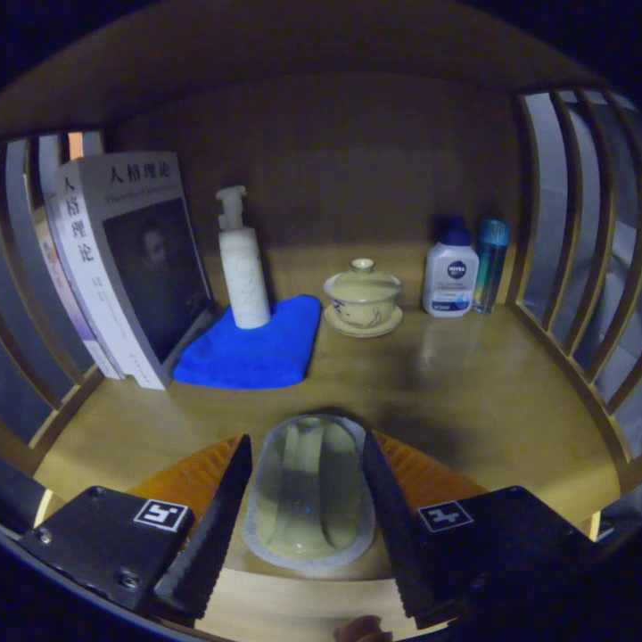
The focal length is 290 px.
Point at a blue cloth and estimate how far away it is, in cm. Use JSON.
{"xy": [244, 359], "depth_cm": 26.6}
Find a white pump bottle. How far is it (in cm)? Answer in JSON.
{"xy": [236, 237], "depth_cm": 28.6}
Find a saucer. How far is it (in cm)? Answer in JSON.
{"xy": [363, 333], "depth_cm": 29.1}
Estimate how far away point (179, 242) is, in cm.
30.0
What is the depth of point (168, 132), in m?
0.235
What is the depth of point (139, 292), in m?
0.240
